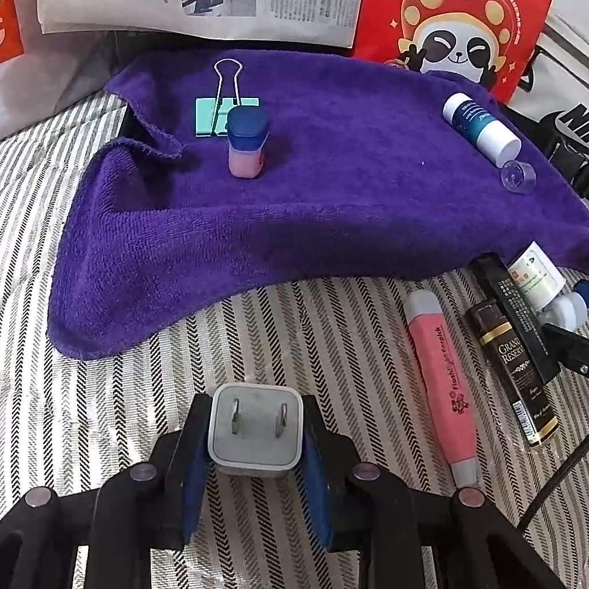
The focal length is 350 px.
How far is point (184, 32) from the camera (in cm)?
18.6
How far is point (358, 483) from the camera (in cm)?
7.4
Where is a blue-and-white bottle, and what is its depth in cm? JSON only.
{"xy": [482, 128], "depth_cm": 22.2}
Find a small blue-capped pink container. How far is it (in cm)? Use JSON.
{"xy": [247, 142], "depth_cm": 15.9}
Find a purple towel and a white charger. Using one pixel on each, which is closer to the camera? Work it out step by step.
Purple towel: pixel (319, 216), depth ≈ 13.1 cm
White charger: pixel (254, 430), depth ≈ 9.8 cm
Compare the depths: 9.8 < 13.1
Answer: white charger
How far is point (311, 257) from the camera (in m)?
0.146
